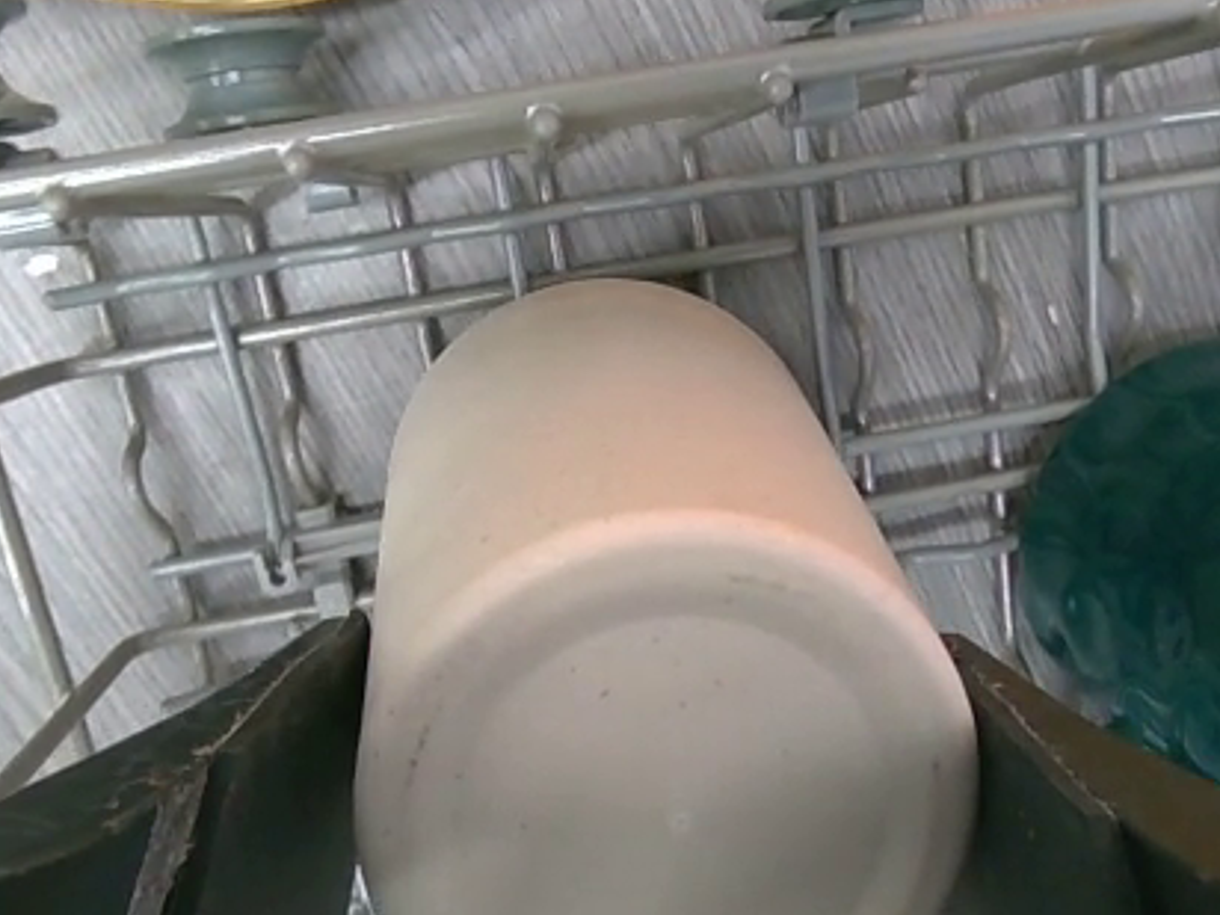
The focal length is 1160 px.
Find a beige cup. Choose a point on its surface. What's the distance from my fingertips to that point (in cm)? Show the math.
Where the fingertips would meet: pixel (651, 657), depth ≈ 14.9 cm
Beige cup: pixel (647, 818), depth ≈ 11.1 cm
Forward = object depth - fingertip depth = 11.1 - 14.9 = -3.8 cm
Right of the fingertips ≈ 0.0 cm
Down from the fingertips ≈ 1.1 cm
Total distance = √(forward² + right² + down²) = √((-3.8)² + 0.0² + 1.1²) = 4.0 cm
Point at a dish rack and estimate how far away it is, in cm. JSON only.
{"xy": [1144, 282], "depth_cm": 24.9}
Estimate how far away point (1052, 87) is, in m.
0.24
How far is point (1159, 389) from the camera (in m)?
0.23
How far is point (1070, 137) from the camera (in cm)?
23.3
